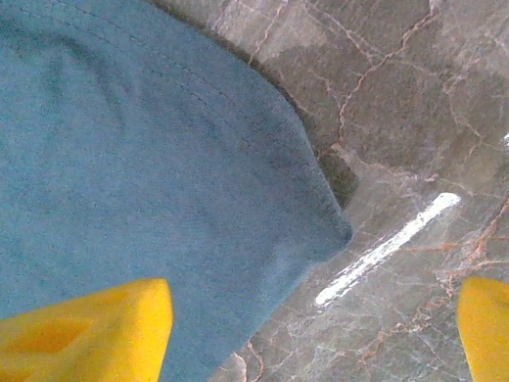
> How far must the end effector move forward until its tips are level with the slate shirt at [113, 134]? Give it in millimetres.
50 millimetres
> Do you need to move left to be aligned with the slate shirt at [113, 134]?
yes
